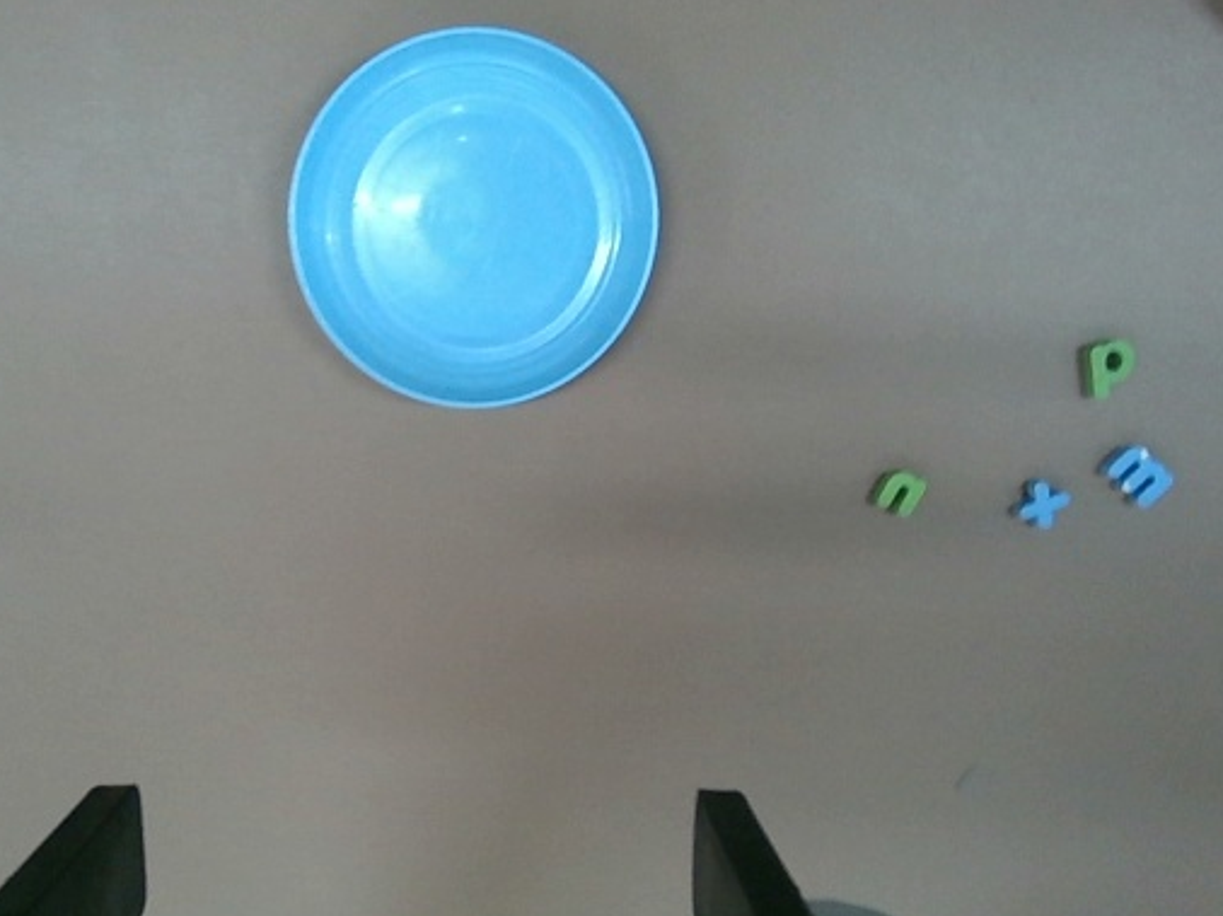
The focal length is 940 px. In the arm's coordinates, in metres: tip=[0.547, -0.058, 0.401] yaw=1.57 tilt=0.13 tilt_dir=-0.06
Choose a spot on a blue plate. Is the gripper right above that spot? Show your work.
Blue plate: at (472, 218)
Spot straight below the gripper: (464, 446)
Offset right in the image ≈ 0.007 m
Offset up in the image ≈ 0.131 m
Image right, in the arm's axes = (cos(yaw), sin(yaw)) = (cos(1.57), sin(1.57)) = (0.001, 1.000)
Image up, in the arm's axes = (-sin(yaw), cos(yaw)) = (-1.000, 0.001)
Move = offset right × image right + offset up × image up = 0.007 × (0.001, 1.000) + 0.131 × (-1.000, 0.001) = (-0.131, 0.007) m
New position = tip + move = (0.547, -0.058) + (-0.131, 0.007) = (0.416, -0.051) m
Length of the move = √((-0.131)² + 0.007²) = 0.131 m
Lined up (within 0.02 m)? 0.131 ≥ 0.02, so no
